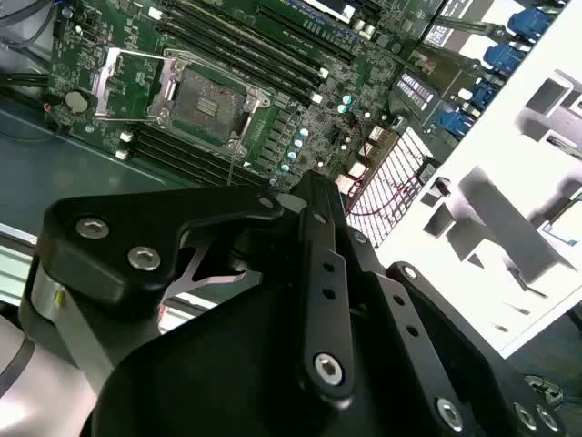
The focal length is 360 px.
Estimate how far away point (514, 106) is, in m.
0.183
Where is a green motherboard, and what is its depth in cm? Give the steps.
Location: (201, 91)
Edges: (50, 95), (387, 95)
Apparent span = 387 - 50 = 337 px
True span ≈ 31.8 cm
Depth = focal length * true span / apparent span = 360 * 31.8 / 337 = 34.0 cm
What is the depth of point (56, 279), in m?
0.073
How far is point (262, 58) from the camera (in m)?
0.314
